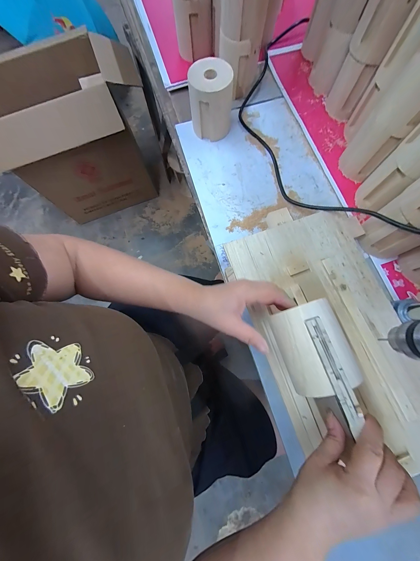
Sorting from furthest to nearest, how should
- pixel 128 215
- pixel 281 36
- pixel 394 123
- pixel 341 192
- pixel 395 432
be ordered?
1. pixel 128 215
2. pixel 281 36
3. pixel 341 192
4. pixel 394 123
5. pixel 395 432

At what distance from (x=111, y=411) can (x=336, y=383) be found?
22.1cm

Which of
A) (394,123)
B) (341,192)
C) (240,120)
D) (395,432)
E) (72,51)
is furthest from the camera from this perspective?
(72,51)

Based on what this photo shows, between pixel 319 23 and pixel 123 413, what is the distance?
2.517ft

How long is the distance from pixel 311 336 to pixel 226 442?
29.2 centimetres

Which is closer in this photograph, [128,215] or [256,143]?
[256,143]

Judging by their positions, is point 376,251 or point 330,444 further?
point 376,251

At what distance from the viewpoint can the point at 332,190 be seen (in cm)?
43.0

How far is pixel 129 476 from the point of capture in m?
0.157

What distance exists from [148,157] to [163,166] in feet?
0.375

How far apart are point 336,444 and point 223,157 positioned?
49.9 cm

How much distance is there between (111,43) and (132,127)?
58.9cm

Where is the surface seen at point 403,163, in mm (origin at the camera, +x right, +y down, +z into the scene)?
(284, -172, 317)

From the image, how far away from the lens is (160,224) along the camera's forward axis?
3.852 feet

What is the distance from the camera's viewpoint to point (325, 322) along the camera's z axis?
0.814ft

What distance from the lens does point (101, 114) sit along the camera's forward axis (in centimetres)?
69.8

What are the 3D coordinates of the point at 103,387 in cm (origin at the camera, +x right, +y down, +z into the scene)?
(-8.3, 8.3, 16.9)

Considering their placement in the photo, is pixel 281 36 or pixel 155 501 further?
pixel 281 36

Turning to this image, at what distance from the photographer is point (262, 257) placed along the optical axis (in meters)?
0.366

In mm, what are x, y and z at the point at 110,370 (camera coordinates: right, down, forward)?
(-83, 75, 181)

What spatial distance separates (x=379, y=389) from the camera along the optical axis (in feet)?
1.008

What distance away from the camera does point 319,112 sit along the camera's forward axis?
482mm

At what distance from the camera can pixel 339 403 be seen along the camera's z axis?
0.751 ft
